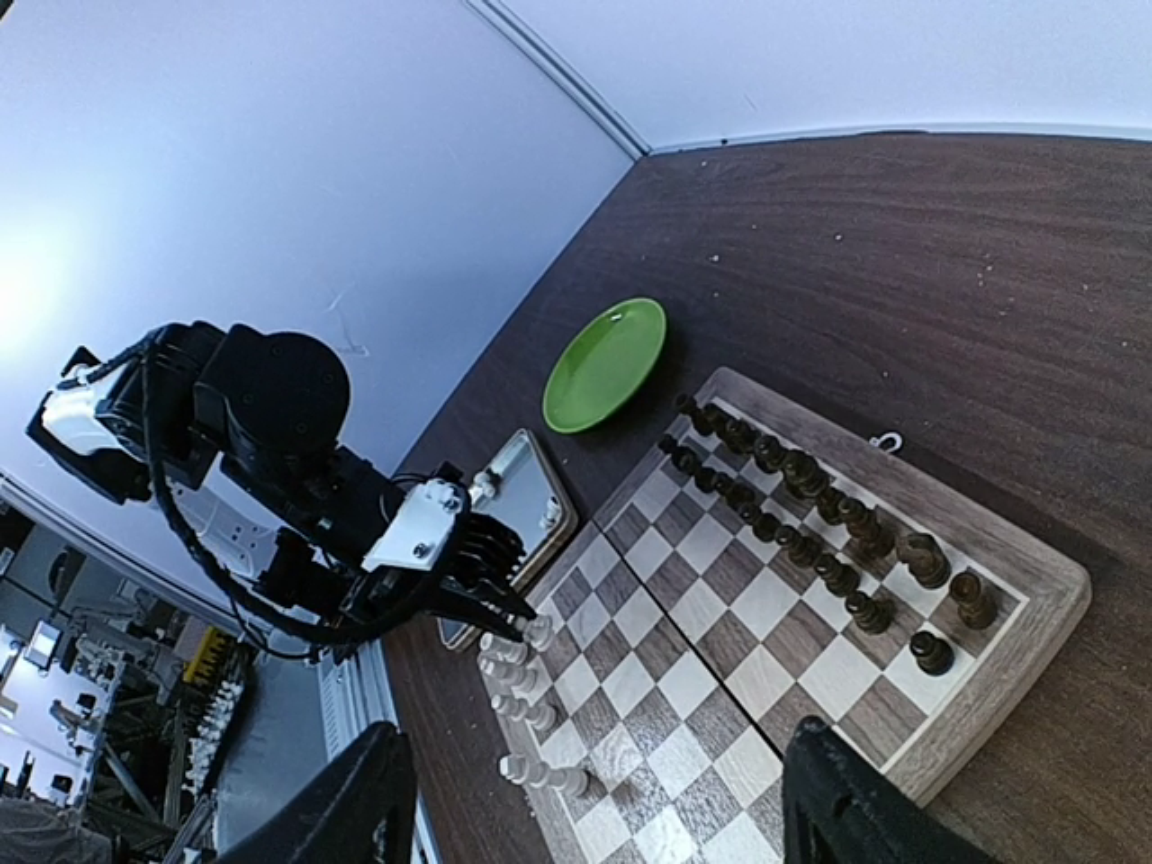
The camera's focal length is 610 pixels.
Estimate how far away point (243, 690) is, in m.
0.825
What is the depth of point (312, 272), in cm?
78.0
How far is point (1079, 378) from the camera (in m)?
0.243
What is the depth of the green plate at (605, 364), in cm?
56.5
